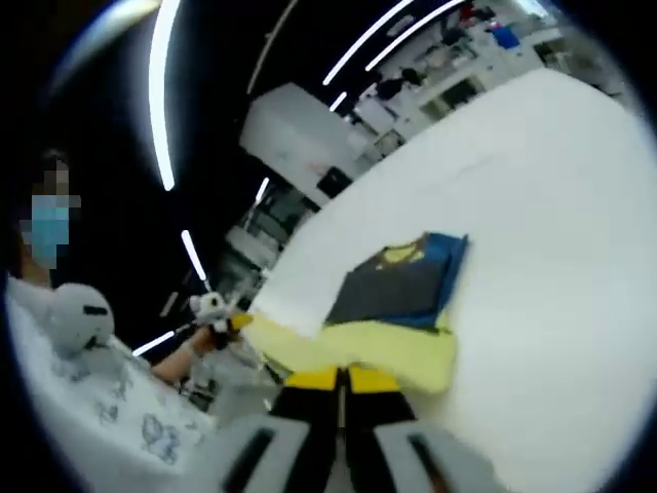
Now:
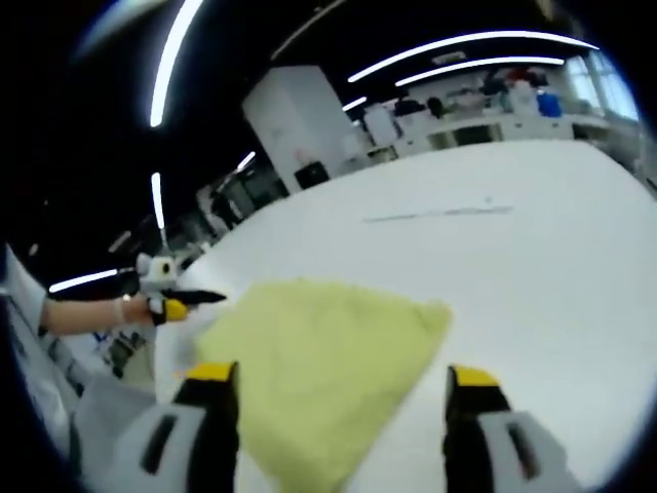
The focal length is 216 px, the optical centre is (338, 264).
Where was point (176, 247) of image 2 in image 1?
[225, 290]
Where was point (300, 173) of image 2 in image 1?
[321, 183]
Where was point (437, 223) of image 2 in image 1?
[459, 179]
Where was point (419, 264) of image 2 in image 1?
[459, 205]
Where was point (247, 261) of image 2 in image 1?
[328, 259]
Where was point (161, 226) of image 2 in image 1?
[203, 277]
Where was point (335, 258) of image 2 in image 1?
[405, 224]
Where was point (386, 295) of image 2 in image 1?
[449, 226]
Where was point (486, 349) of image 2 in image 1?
[507, 225]
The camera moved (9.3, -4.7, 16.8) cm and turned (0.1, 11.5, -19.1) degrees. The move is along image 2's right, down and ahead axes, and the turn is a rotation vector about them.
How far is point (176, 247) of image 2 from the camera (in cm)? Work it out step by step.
Same point in image 1: (225, 290)
Lens distortion: too large to triangulate
Depth ≈ 437.3 cm
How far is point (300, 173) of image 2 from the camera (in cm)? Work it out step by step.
Same point in image 1: (321, 183)
Lens distortion: too large to triangulate
Depth ≈ 258.9 cm
